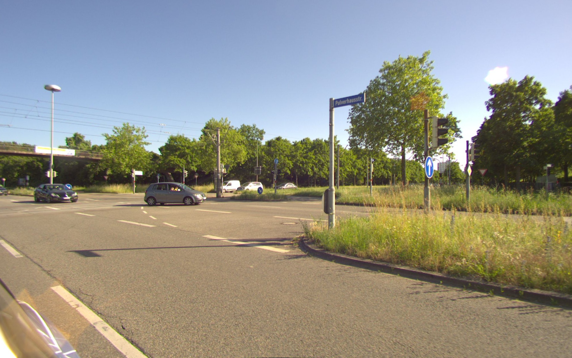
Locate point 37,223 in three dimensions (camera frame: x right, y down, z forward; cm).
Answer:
(-989, 178, 1208)

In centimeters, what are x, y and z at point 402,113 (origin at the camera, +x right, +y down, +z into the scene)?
(1071, -548, 2620)

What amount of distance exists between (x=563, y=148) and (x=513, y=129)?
9994 mm

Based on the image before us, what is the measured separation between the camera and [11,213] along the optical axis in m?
16.5

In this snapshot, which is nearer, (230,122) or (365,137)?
(365,137)

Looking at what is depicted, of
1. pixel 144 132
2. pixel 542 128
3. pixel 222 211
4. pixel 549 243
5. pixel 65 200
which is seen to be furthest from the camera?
pixel 144 132

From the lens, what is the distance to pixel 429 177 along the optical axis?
321 inches

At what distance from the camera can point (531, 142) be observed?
2838cm

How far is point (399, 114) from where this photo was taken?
27.2 meters

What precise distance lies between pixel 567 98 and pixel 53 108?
58399mm

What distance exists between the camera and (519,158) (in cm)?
2886

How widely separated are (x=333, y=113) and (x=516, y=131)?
1166 inches

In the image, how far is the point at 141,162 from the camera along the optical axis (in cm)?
5022

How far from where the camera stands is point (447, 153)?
84.0 ft

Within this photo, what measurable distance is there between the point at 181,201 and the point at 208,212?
16.3ft

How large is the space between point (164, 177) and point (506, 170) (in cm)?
6570

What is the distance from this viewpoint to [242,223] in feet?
36.3

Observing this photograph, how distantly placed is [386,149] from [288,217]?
75.8ft

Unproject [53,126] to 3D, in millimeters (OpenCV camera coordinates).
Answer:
(-25639, -5635, 33352)

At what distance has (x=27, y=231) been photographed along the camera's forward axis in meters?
9.77

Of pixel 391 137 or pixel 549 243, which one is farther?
pixel 391 137

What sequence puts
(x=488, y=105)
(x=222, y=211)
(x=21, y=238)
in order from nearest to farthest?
(x=21, y=238)
(x=222, y=211)
(x=488, y=105)

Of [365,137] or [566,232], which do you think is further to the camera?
[365,137]
